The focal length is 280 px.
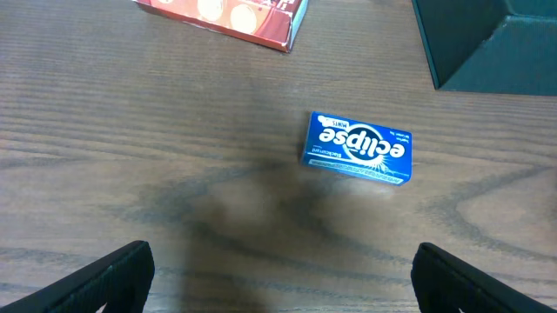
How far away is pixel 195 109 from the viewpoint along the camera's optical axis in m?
0.23

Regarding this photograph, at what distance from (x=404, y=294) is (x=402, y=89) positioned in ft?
0.55

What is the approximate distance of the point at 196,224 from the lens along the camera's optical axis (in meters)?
0.19

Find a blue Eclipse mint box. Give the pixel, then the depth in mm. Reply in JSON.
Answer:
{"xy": [357, 149], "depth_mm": 198}

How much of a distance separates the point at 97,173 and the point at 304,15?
0.750 feet

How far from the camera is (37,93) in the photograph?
0.22 metres

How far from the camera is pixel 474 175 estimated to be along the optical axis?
0.730ft

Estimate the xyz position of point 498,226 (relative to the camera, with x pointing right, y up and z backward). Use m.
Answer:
(0.161, -0.052, -0.208)

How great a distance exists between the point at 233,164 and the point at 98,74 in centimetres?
13.9

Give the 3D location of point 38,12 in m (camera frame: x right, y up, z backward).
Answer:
(-0.217, 0.130, -0.251)

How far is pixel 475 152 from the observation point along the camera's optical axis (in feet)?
0.76

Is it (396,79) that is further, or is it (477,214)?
(396,79)

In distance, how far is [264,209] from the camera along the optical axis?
0.20 meters

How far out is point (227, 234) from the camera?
190mm

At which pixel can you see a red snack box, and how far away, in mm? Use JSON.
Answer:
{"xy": [235, 16], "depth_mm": 229}

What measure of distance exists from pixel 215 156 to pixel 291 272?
0.10 meters

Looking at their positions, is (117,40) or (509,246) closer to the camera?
(509,246)

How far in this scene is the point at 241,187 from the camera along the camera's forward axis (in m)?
0.20

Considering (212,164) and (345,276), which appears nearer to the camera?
(345,276)
